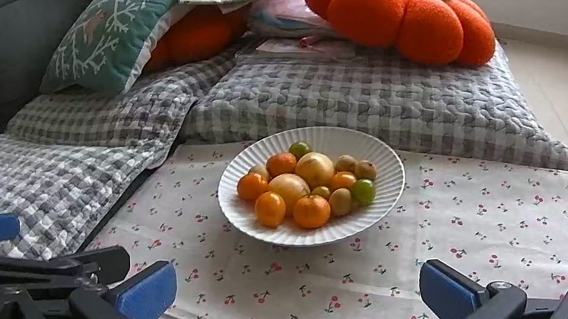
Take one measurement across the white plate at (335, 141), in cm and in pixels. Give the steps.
Actual size ≈ 20.6 cm
Opposite edges: (218, 195), (404, 177)
Size in pixels = √((404 − 218)² + (195 − 177)²) = 187 px
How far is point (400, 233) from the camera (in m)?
0.390
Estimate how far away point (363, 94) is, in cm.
52.8
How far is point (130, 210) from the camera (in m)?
0.473
